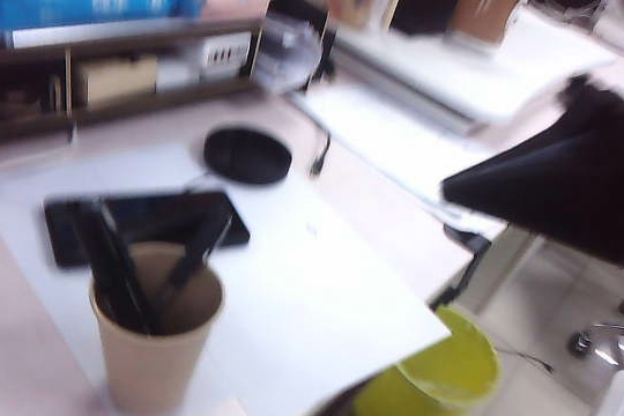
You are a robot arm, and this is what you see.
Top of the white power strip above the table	9.7cm
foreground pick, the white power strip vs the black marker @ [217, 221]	the black marker
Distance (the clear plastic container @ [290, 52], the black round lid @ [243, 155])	16.8cm
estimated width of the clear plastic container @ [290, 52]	8.3cm
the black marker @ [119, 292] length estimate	8.2cm
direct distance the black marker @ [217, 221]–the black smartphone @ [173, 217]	18.3cm
